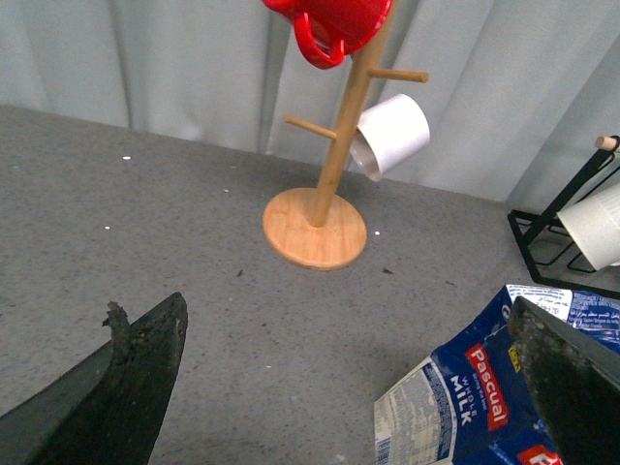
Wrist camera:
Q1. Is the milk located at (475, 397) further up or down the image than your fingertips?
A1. down

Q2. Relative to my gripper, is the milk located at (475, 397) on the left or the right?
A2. right

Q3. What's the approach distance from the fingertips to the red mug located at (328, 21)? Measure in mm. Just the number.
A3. 215

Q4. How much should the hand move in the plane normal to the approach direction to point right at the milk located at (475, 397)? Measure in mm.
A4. right 87 / down 127

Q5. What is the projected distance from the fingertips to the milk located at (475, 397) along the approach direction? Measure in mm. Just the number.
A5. 70

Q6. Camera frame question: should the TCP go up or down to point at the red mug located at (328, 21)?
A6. up

